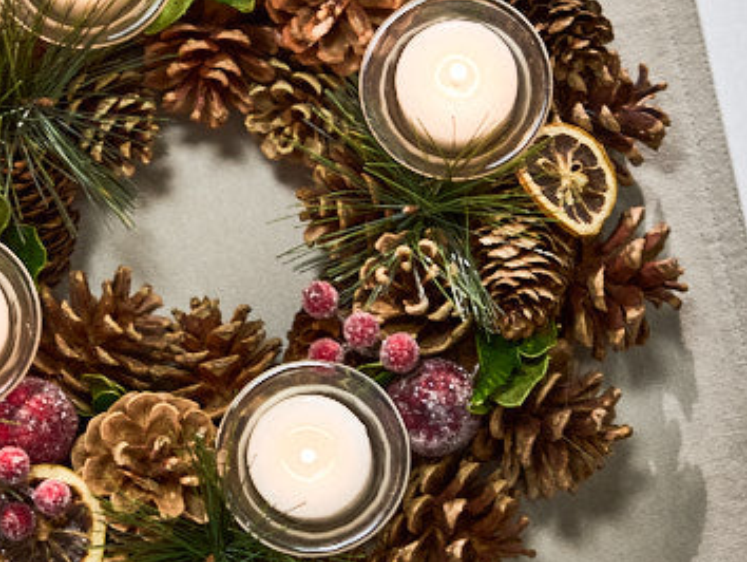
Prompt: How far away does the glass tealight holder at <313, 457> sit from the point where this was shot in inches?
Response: 27.8

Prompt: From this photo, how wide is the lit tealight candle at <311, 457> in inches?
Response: 1.5

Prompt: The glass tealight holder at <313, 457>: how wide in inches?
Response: 2.3

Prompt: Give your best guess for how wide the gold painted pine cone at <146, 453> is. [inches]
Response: 1.5

